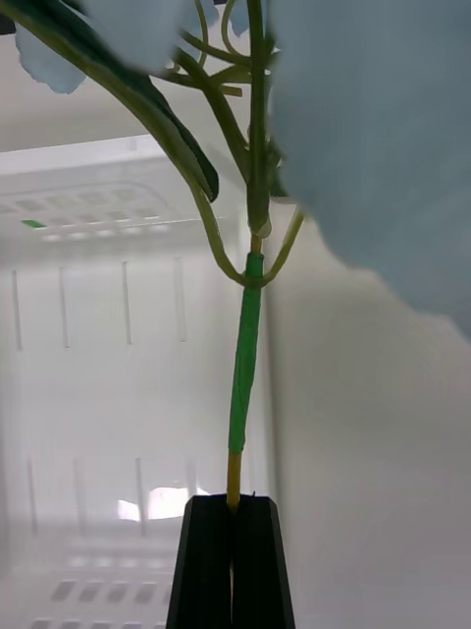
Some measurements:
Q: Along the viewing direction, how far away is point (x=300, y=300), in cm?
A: 33.7 centimeters
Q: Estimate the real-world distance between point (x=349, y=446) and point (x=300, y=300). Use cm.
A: 13.6 centimeters
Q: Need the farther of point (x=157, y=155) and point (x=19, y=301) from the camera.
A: Point (x=19, y=301)
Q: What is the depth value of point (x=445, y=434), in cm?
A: 32.6 centimeters
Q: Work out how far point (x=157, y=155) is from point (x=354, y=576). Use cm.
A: 37.9 centimeters
